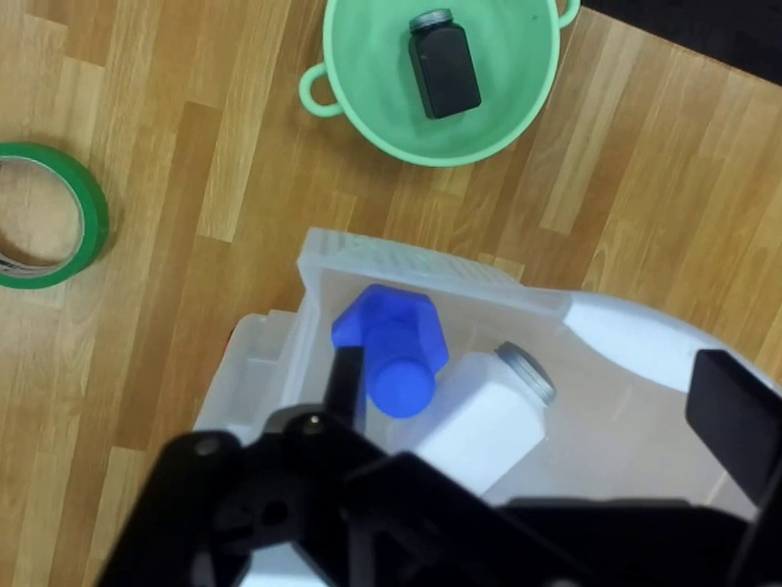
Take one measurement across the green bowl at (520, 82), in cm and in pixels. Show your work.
True size: about 17.1 cm
Edges: (298, 83), (553, 83)
Size in pixels = 553 - 298 = 255 px
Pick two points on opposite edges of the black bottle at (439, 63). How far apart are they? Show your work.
True size: about 4.0 cm
Edges: (414, 70), (471, 56)
Size in pixels = sqrt((471 - 414)^2 + (70 - 56)^2) = 59 px
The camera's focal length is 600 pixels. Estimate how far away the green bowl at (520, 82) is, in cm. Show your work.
Depth = focal length * true size / size in pixels = 600 * 17.1 / 255 = 40.2 cm
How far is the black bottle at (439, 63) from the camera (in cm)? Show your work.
Depth = focal length * true size / size in pixels = 600 * 4.0 / 59 = 40.7 cm
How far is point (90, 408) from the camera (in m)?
0.476
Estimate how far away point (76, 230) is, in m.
0.439
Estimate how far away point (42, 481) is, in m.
0.486
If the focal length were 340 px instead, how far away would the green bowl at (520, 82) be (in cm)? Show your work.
Depth = focal length * true size / size in pixels = 340 * 17.1 / 255 = 22.8 cm
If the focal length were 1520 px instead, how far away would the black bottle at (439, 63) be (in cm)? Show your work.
Depth = focal length * true size / size in pixels = 1520 * 4.0 / 59 = 103.1 cm
